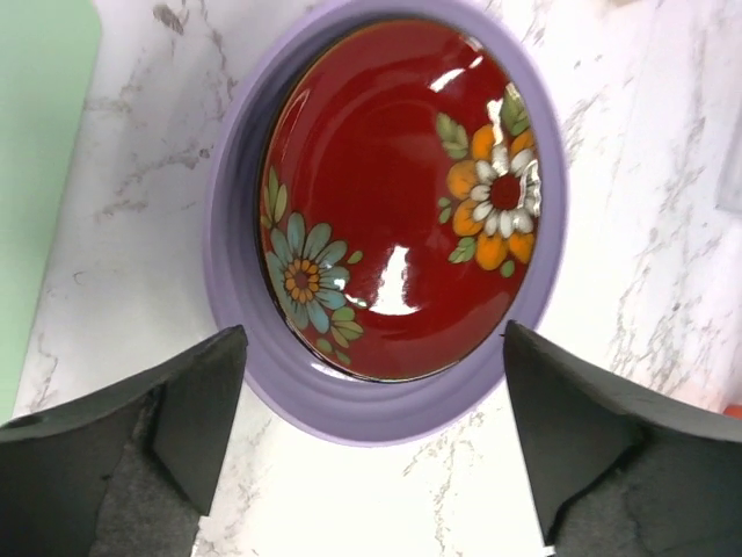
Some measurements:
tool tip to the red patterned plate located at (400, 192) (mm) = 84
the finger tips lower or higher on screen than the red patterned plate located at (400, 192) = lower
